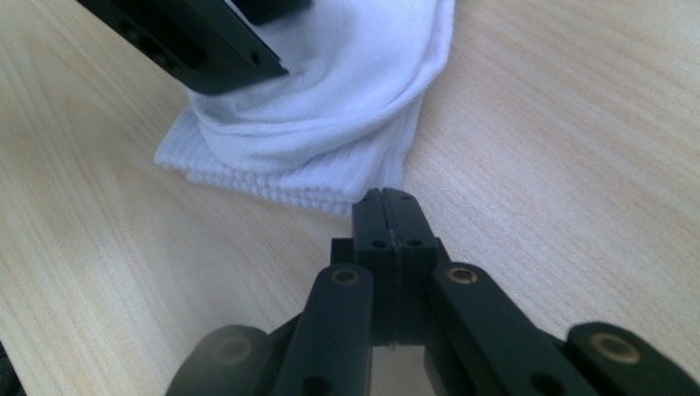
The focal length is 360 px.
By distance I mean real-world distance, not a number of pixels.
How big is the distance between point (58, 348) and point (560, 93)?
19.1 cm

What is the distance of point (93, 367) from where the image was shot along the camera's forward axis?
121 mm

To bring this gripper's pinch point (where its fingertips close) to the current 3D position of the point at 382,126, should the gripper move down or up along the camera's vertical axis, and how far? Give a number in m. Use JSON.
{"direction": "up", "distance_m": 0.027}

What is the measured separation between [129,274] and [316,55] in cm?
9.9

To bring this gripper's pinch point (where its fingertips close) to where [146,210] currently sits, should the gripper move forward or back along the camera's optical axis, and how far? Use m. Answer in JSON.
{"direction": "forward", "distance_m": 0.018}

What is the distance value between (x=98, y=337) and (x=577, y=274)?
0.511 feet

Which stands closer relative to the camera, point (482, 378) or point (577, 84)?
point (482, 378)

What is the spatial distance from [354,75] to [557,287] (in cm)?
8.4

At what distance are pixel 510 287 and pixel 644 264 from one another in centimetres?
3.6

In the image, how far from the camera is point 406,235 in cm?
6.9

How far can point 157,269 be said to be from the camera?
125 mm

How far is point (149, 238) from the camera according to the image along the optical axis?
0.128 metres

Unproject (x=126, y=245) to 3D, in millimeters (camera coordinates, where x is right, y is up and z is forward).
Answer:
(-81, -17, 129)

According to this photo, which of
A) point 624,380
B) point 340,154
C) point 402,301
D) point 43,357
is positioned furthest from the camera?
point 43,357

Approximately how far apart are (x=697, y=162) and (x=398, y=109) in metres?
0.087

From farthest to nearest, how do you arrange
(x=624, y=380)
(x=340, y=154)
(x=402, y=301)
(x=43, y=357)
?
1. (x=43, y=357)
2. (x=340, y=154)
3. (x=402, y=301)
4. (x=624, y=380)

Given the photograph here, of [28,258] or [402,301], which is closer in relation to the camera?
[402,301]

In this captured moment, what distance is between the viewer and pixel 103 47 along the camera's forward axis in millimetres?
151

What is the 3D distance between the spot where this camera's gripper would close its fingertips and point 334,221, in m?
0.014

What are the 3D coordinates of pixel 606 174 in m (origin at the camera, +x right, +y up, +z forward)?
(0.076, 0.007, 0.106)

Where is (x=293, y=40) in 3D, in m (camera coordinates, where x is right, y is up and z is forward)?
(-0.019, 0.052, 0.118)

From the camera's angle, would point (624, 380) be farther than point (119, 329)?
No

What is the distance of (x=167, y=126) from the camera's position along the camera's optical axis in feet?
0.448

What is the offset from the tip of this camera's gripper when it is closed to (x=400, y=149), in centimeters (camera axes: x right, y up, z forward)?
(0.7, 2.2, 0.1)

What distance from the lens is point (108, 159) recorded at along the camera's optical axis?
0.453 ft

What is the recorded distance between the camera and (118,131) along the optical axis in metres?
0.140

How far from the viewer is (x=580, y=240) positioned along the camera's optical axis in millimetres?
103
